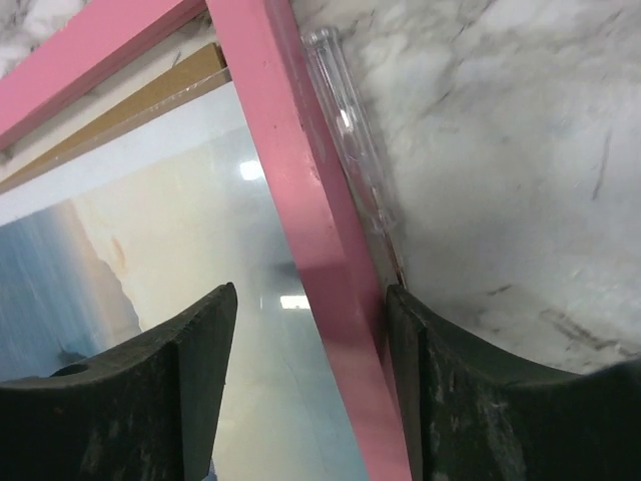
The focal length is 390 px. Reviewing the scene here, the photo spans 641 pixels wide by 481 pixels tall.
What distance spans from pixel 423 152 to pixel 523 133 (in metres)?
0.031

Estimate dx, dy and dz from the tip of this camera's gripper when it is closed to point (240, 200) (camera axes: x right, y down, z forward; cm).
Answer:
(-2.9, -3.7, 1.5)

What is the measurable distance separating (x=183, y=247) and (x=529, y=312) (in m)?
0.146

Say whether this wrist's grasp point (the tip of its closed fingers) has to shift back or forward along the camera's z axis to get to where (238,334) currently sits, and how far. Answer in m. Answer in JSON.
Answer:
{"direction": "forward", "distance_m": 0.035}

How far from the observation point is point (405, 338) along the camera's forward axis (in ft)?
0.359

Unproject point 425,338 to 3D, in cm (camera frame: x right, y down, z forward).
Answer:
(2.4, 2.2, 9.2)

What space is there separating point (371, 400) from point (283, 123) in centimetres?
10.1

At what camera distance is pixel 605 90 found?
109 mm

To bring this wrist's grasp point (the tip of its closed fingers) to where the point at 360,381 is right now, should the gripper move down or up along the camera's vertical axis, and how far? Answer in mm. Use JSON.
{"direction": "down", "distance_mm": 30}

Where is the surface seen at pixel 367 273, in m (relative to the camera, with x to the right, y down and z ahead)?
(0.016, 0.011, 0.142)

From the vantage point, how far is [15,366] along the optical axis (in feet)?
0.937

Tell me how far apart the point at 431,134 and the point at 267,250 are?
0.080 m

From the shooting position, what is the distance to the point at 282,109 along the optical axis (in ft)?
0.414

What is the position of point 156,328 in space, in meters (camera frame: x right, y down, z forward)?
(-0.044, 0.022, 0.103)

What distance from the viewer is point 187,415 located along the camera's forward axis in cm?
9.8

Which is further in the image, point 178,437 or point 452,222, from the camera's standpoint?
point 452,222

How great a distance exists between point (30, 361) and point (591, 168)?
0.345 metres

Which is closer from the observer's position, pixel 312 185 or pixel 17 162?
pixel 312 185

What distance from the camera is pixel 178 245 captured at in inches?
7.27

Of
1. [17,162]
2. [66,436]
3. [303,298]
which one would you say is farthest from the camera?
[17,162]

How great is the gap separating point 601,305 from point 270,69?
129mm

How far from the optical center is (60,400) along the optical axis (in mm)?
52

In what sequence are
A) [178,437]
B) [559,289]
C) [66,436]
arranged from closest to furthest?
[66,436] < [178,437] < [559,289]

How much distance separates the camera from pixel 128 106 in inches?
7.00

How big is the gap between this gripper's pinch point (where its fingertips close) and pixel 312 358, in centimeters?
4.1

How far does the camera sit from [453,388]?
0.068 m

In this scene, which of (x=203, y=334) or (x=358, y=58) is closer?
(x=203, y=334)
